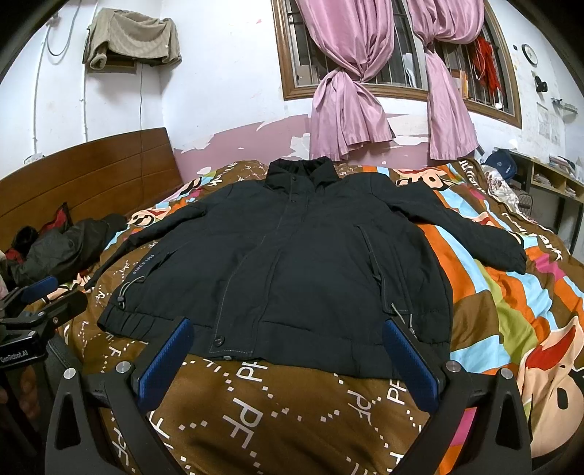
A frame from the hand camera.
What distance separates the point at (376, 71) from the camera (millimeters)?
912
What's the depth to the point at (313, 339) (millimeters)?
202
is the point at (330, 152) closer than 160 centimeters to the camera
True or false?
True.
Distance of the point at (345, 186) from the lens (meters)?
0.606
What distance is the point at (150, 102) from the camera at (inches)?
42.6
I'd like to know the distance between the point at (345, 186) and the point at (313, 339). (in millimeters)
507
